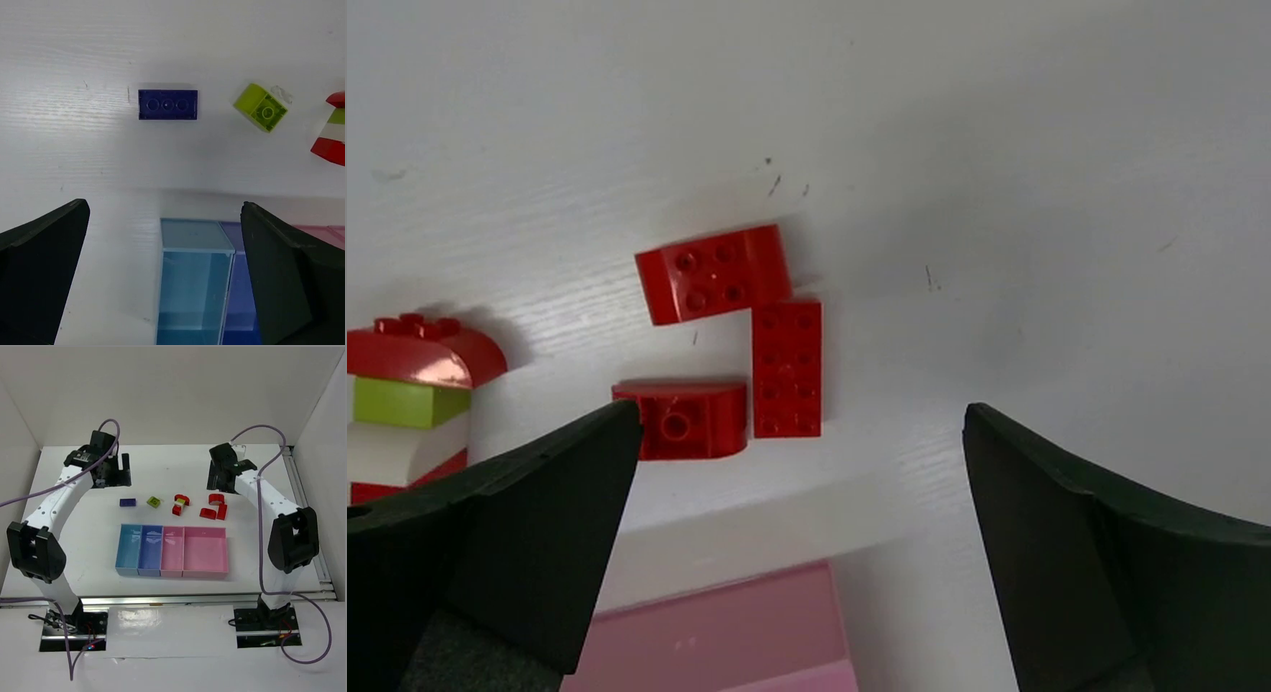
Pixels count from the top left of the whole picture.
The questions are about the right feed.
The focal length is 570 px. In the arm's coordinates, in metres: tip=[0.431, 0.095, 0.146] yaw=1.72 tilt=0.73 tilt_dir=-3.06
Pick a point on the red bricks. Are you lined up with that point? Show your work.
Red bricks: at (786, 368)
Going straight down, the gripper lands at: (796, 350)
Gap right in the image ≈ -0.005 m
Gap up in the image ≈ -0.007 m
Image right, in the arm's axes = (cos(yaw), sin(yaw)) = (cos(1.72), sin(1.72)) = (-0.149, 0.989)
Image up, in the arm's axes = (-sin(yaw), cos(yaw)) = (-0.989, -0.149)
Move = gap right × image right + gap up × image up = -0.005 × (-0.149, 0.989) + (-0.007) × (-0.989, -0.149) = (0.008, -0.004) m
Goal = tip + move = (0.431, 0.095) + (0.008, -0.004) = (0.439, 0.091) m
Length of the move = √(0.008² + (-0.004)²) = 0.009 m
Lined up (within 0.02 m)? 0.009 < 0.02, so yes
